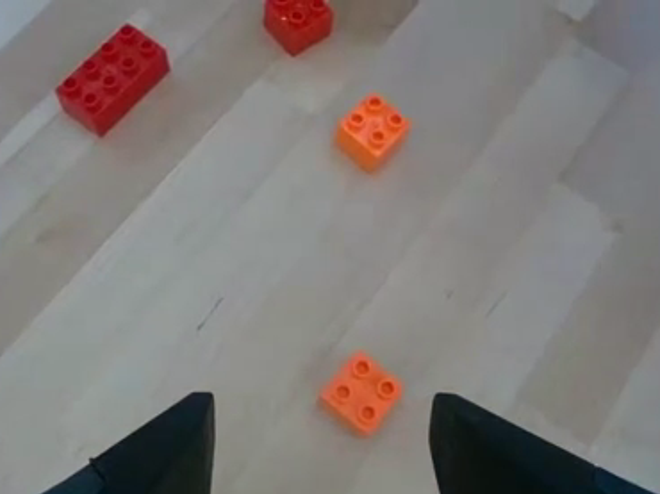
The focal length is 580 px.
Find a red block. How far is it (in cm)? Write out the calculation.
Location: (125, 68)
Edge pixels: (75, 116), (153, 41)
Size in the image = sqrt((153 - 75)^2 + (116 - 41)^2) = 108 px
Real size: about 6.6 cm
Distance = focal length * real size / size in the image = 580 * 6.6 / 108 = 35.4 cm
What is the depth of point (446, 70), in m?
0.370
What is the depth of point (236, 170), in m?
0.345
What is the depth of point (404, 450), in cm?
30.4
